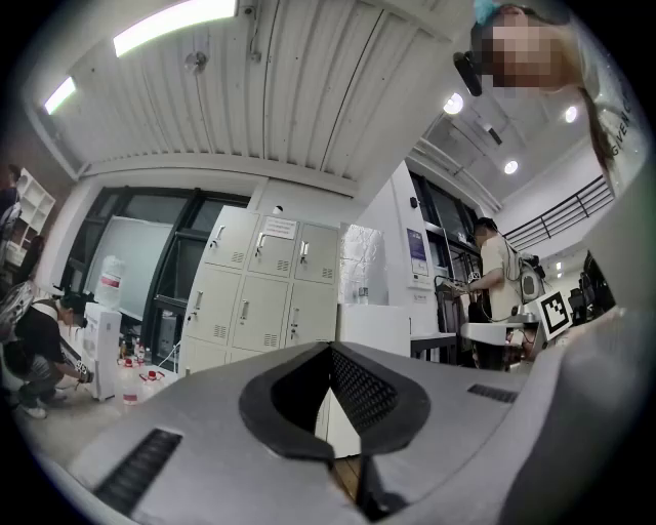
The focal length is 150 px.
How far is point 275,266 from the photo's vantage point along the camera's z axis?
95.0 cm

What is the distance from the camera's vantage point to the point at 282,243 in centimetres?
101.4

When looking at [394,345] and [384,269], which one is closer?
[394,345]

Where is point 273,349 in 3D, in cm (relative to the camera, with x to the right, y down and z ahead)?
(-30.9, 48.7, 78.3)

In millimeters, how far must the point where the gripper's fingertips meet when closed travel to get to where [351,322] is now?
846

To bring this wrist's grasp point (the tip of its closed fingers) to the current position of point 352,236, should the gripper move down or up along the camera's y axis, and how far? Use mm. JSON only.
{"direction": "up", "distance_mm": 275}

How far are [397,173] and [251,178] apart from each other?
248.3cm

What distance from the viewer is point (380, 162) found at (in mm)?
1395

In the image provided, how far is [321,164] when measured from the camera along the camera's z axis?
1.746m

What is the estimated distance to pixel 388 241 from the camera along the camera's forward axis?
185.1 cm

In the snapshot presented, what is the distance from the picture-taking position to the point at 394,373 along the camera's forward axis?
0.064 meters

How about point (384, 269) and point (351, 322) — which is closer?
point (351, 322)

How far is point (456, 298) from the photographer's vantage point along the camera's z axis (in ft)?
5.605

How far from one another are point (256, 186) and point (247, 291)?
4.561 feet

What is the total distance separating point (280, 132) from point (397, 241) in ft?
6.239

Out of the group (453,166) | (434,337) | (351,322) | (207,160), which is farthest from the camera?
(453,166)

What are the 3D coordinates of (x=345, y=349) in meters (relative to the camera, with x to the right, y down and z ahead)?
(0.013, 0.062, 0.102)

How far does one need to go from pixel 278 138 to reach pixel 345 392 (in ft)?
6.882

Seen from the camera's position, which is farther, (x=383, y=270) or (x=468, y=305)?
(x=468, y=305)

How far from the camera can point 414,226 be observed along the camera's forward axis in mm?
2086

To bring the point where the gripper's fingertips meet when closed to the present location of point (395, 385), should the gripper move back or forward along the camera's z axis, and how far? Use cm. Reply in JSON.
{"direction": "back", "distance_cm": 5.6}

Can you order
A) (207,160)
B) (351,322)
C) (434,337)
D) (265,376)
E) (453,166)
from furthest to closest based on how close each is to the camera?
(453,166) > (207,160) > (434,337) > (351,322) > (265,376)

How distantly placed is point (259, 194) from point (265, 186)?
0.522 ft

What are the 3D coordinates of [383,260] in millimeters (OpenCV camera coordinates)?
(472, -18, 1257)

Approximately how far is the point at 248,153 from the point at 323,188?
107.3cm

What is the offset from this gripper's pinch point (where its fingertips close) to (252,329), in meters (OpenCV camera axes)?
(-0.435, 0.326, 0.680)

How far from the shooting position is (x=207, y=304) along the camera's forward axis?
2.493ft
